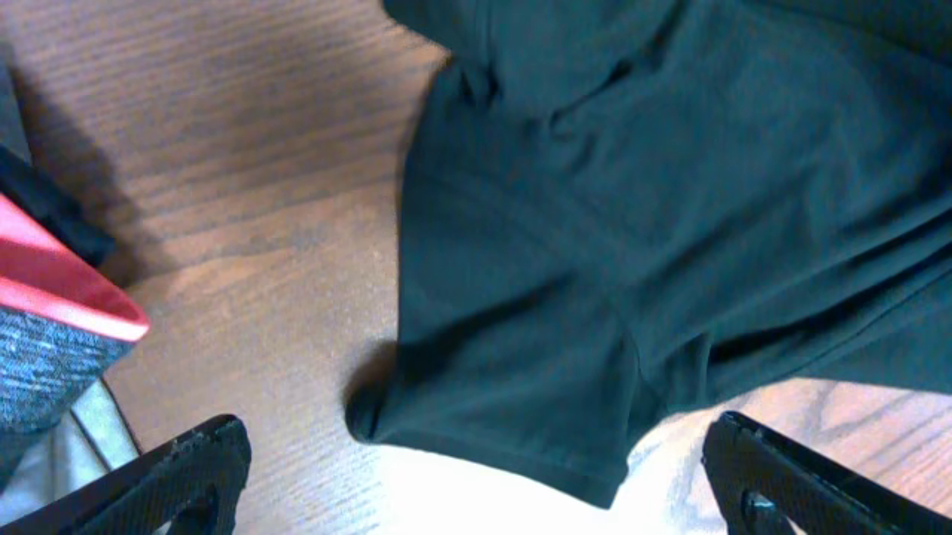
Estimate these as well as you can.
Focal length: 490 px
What translation, sideways and vertical only, points the jaws at the smaller black garment at x=27, y=186 in centimetres?

left by 16.6; up by 2.1

How far away along the pointing direction is the smaller black garment at x=27, y=186 from the gripper fingertips in centimetres? Just the number.

10.1

